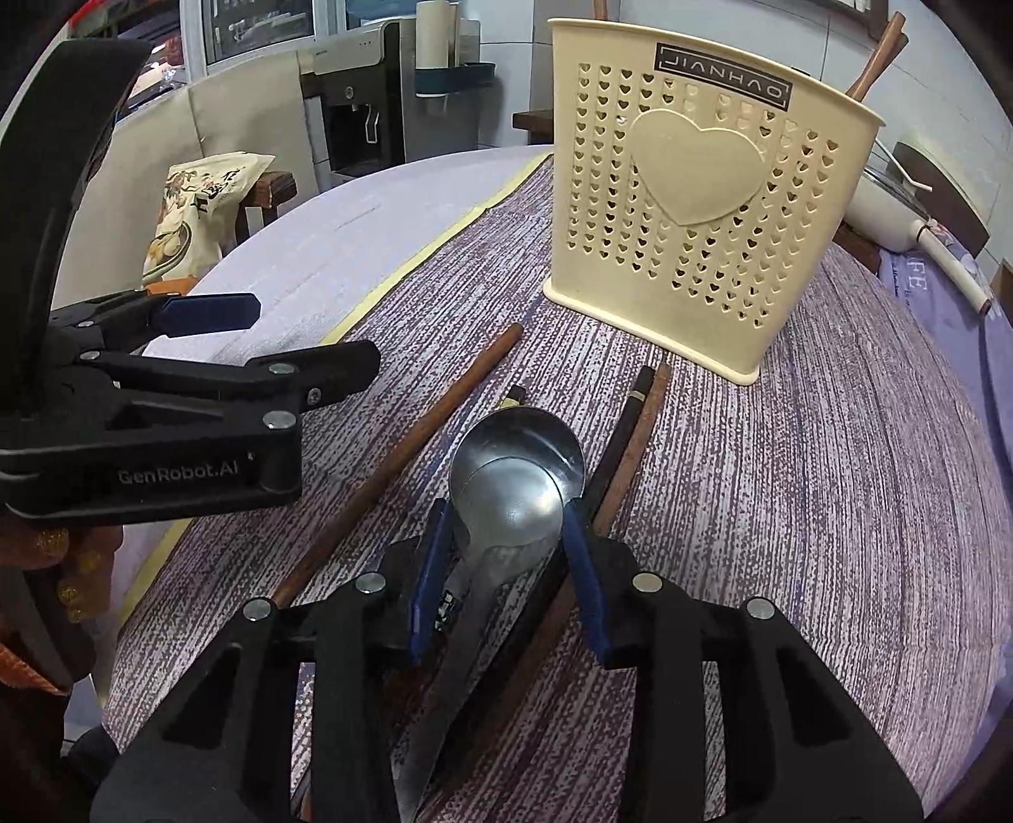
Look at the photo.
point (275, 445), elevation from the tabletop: 7.1 cm
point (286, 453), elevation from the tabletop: 6.9 cm
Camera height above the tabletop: 13.2 cm
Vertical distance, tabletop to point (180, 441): 7.9 cm
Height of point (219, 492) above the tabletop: 6.4 cm
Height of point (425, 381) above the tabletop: 0.0 cm
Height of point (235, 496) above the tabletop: 6.2 cm
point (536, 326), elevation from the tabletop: 0.0 cm
